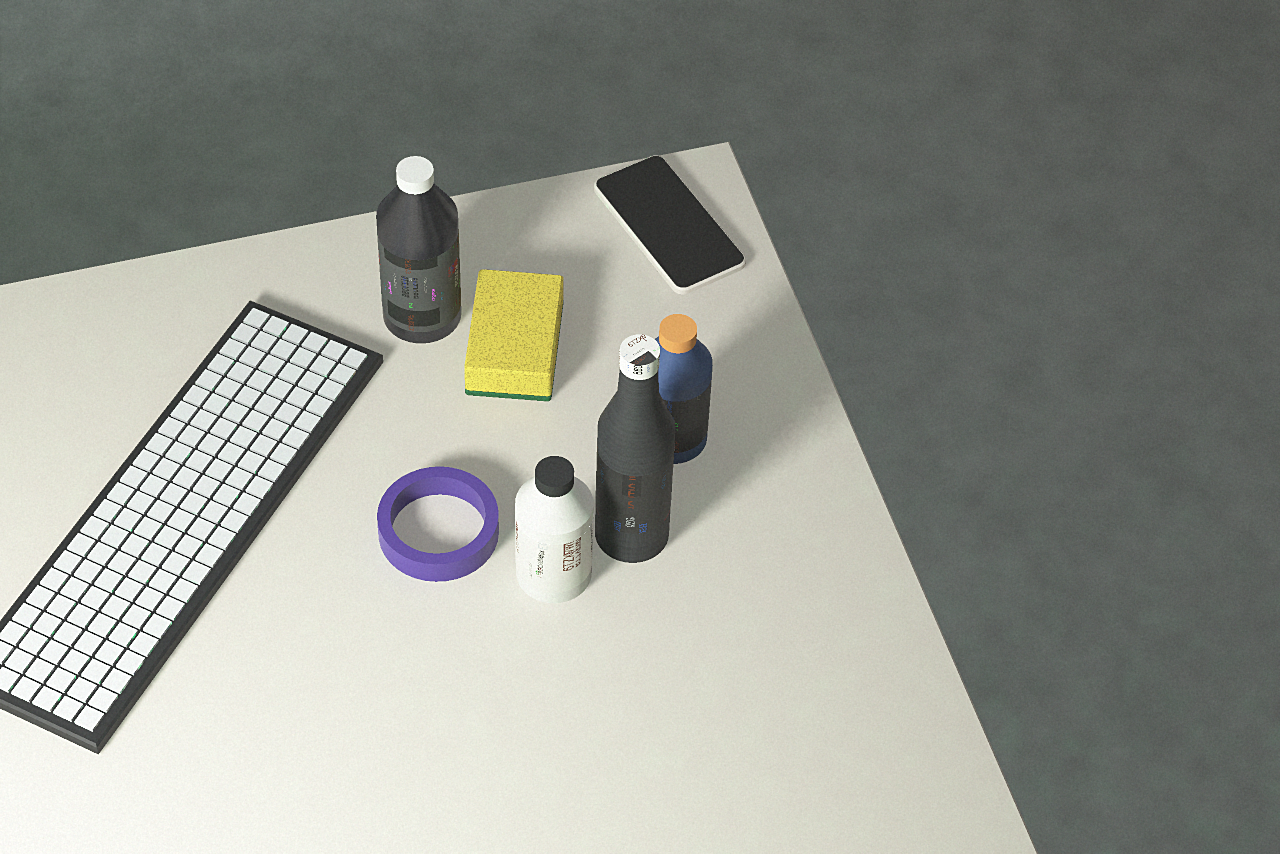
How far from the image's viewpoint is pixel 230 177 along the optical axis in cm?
345.1

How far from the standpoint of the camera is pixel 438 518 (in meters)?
2.264

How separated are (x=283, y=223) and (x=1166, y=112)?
3.696 feet

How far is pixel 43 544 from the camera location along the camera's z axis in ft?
7.341

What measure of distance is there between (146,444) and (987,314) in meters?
1.350

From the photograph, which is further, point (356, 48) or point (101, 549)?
point (356, 48)

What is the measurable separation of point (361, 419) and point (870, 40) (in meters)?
1.495

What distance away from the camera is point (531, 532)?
2150 mm

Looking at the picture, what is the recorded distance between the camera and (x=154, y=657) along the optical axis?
7.078ft

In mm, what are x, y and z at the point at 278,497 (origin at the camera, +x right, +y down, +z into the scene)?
(-292, 57, 2258)

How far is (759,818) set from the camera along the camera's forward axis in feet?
6.892

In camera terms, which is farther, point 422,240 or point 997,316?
point 997,316

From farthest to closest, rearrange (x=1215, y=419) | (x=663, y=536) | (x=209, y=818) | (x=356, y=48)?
(x=356, y=48) → (x=1215, y=419) → (x=663, y=536) → (x=209, y=818)

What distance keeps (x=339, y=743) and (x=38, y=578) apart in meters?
0.281

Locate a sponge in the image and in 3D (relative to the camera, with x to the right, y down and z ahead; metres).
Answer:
[514, 335], at (-0.105, -0.076, 2.339)

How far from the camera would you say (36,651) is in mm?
2154

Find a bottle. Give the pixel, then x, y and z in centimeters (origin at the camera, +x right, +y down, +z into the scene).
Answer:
(554, 533), at (-6.5, 8.2, 214.3)

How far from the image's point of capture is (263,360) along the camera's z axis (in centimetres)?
234.3

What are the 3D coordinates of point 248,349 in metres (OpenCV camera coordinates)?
(-0.328, -0.065, 2.346)
